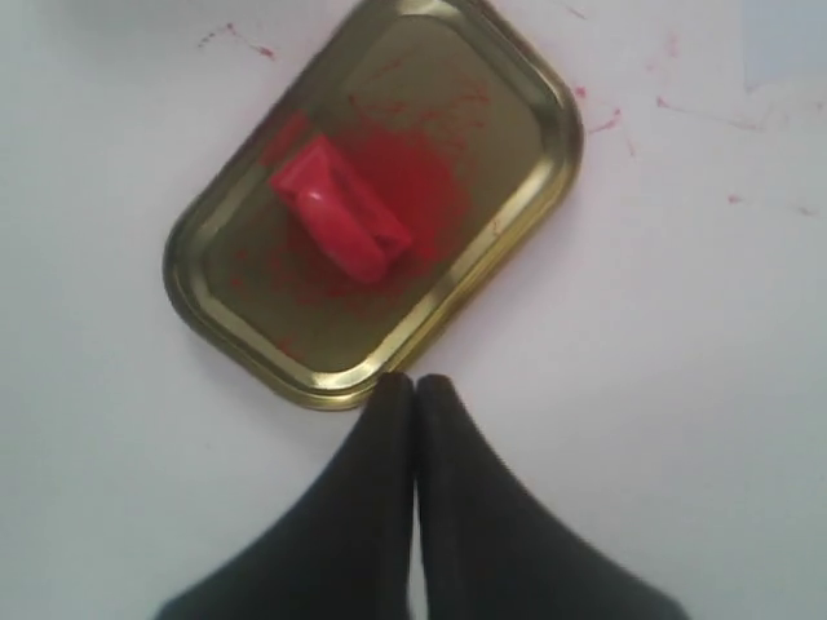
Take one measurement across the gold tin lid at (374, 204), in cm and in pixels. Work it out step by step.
Real span: about 13.9 cm
Edge pixels: (242, 364), (516, 35)
Span in pixels = sqrt((516 - 242)^2 + (364 - 35)^2) = 428 px
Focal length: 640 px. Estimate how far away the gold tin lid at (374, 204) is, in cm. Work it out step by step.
Depth = focal length * real span / span in pixels = 640 * 13.9 / 428 = 20.8 cm
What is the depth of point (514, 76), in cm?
20.7
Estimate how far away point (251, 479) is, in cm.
22.8
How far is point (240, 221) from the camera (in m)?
0.206
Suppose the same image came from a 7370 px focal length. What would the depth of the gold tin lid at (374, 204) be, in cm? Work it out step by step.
Depth = focal length * real span / span in pixels = 7370 * 13.9 / 428 = 239.4 cm
